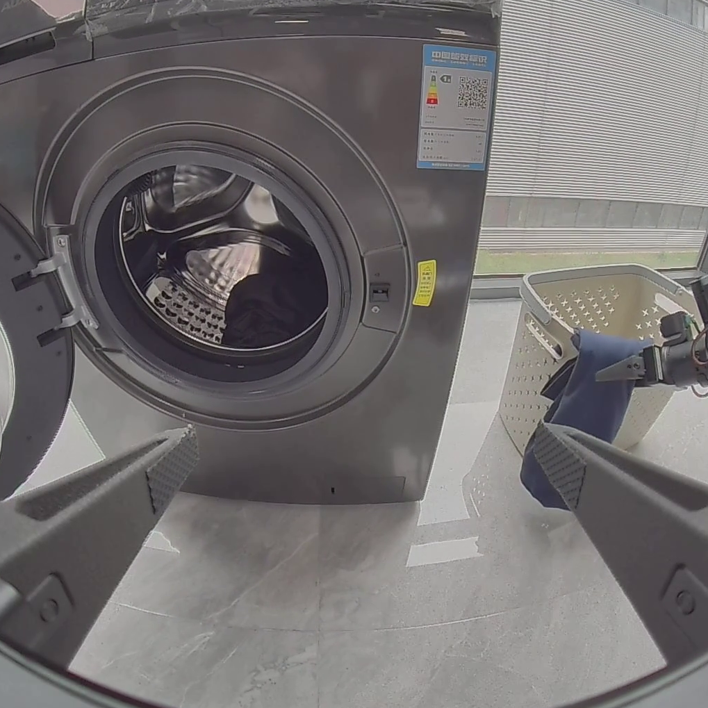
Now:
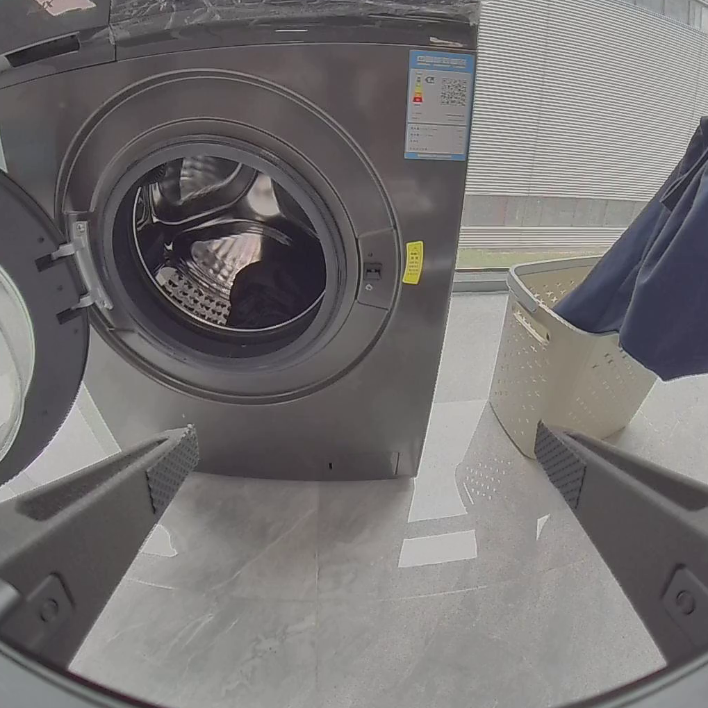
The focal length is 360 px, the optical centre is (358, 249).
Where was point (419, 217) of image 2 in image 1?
[431, 230]
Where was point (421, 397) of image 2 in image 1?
[430, 422]
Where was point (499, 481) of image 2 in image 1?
[509, 503]
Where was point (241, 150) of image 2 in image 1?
[233, 159]
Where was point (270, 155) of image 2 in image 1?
[265, 165]
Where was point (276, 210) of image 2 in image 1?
[275, 219]
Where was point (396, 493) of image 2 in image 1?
[401, 518]
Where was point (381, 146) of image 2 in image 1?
[389, 152]
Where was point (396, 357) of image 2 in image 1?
[404, 382]
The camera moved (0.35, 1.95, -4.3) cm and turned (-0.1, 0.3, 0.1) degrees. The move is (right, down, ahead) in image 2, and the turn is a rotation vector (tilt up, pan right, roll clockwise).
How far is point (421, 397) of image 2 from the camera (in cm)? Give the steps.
Match in image 1: (430, 422)
Lens distortion: too large to triangulate
Depth ≈ 51.3 cm
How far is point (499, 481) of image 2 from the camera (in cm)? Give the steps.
Match in image 1: (509, 503)
Lens distortion: too large to triangulate
Depth ≈ 60.7 cm
